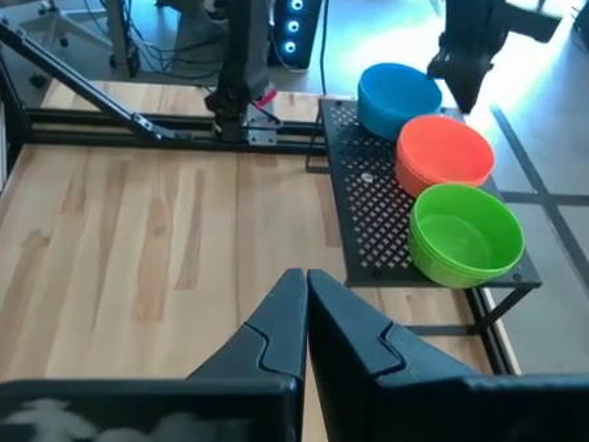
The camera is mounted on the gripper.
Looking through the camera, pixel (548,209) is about 204.8 centimeters away.
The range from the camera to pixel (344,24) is 290.4 centimeters.
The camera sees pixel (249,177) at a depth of 75.1 centimeters.
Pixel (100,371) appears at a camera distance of 51.8 centimeters.
